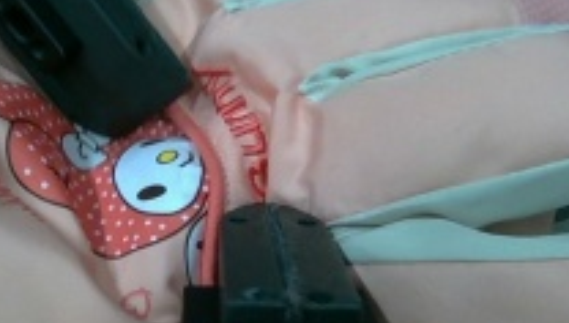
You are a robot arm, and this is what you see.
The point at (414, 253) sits 0.096 m from the camera.
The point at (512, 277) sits 0.095 m from the camera.
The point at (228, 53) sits 0.129 m from the camera.
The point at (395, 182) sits 0.101 m from the camera.
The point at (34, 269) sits 0.098 m from the camera.
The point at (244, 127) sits 0.123 m from the camera.
